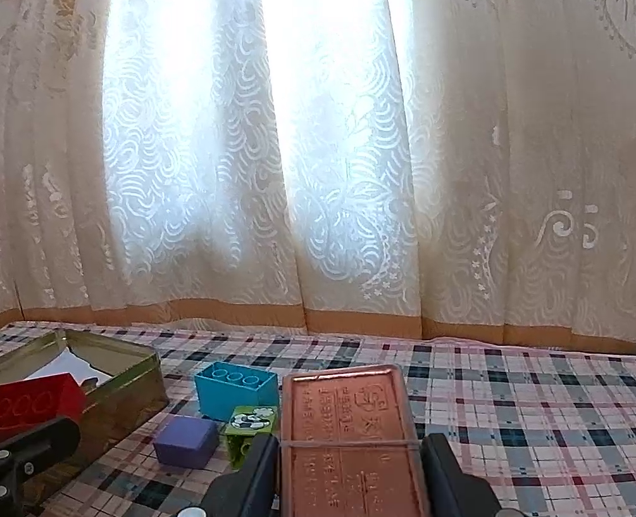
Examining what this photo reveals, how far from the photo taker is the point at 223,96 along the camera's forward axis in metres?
0.441

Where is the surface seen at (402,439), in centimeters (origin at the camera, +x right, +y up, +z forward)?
(2.4, -5.2, 10.1)

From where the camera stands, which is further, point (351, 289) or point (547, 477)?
point (351, 289)

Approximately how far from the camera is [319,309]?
19.19 inches

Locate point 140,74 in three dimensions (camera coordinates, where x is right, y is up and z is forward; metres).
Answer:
(-0.249, 0.273, 0.469)

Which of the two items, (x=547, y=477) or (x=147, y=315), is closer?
(x=547, y=477)

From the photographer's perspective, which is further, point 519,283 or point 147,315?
point 147,315

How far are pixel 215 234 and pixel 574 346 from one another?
0.486 meters

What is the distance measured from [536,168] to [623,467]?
0.312 meters

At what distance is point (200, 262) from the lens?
1.747 ft

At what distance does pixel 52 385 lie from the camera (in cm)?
15.4

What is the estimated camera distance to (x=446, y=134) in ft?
1.330

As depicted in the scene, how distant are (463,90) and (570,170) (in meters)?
0.147

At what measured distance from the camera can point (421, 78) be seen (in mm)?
404

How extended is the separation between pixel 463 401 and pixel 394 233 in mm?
200

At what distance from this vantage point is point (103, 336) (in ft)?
1.212

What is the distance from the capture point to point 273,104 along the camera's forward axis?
0.437 metres

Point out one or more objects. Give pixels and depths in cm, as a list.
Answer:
- purple block (185, 440): 24.2 cm
- flat copper-coloured tin (355, 475): 9.4 cm
